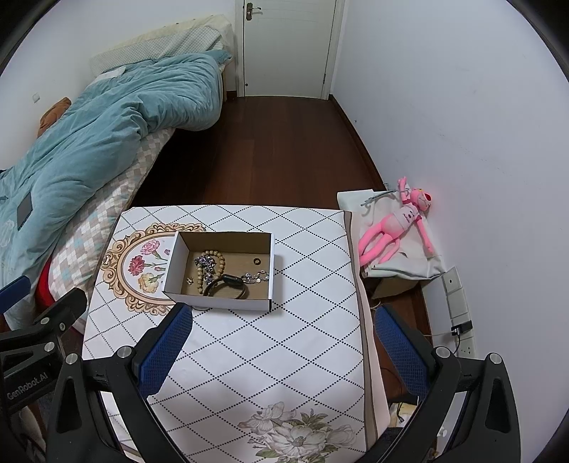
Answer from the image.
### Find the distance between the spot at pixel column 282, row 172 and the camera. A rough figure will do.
122 centimeters from the camera.

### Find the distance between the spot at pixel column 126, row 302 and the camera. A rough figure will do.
35 centimeters from the camera.

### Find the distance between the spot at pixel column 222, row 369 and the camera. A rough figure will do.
31 centimeters from the camera.

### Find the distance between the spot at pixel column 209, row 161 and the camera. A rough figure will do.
125 centimeters from the camera.

